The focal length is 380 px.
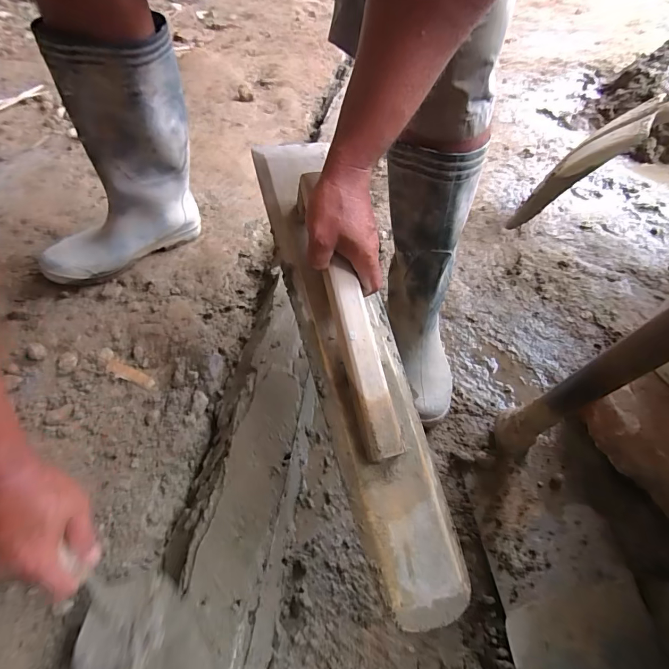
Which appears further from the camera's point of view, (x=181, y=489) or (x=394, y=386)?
(x=181, y=489)

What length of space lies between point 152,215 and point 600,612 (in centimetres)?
82.5

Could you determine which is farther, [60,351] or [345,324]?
[60,351]

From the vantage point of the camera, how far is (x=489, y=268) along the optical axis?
0.805m

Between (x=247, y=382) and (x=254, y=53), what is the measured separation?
1416 mm

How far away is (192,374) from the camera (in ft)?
1.953

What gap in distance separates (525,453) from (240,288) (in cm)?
54.9

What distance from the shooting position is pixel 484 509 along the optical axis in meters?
0.512

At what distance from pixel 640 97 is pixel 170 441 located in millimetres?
1523

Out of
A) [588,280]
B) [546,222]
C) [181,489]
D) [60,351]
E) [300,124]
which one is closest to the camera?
[181,489]

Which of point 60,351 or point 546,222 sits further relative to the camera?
point 546,222

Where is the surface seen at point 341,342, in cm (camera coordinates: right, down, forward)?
(0.7, 0.8, 39.9)

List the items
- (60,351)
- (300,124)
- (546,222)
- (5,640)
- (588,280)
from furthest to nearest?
(300,124), (546,222), (588,280), (60,351), (5,640)

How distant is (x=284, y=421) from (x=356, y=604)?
0.236 metres

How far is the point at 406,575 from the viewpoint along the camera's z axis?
0.339 meters

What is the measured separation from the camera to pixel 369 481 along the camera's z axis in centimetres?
36.9

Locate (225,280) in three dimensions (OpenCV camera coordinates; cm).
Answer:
(-20.1, -10.0, 70.8)

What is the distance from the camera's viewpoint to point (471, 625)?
0.444 m

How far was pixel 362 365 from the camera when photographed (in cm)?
38.1

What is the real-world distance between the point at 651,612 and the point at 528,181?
36.59 inches

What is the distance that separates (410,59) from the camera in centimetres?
30.5

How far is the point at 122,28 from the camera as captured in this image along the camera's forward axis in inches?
18.08

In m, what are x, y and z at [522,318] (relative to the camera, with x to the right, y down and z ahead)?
(0.357, -0.030, 0.727)
